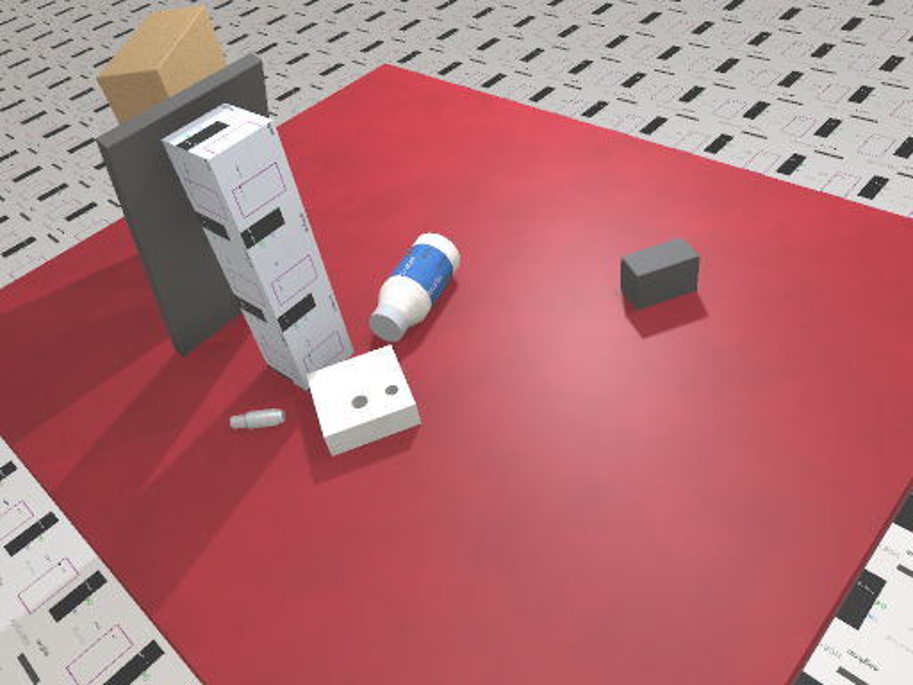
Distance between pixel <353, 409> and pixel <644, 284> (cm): 24.5
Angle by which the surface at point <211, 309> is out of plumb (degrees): 19
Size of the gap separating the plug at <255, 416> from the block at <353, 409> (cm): 2.5
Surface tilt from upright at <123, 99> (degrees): 0
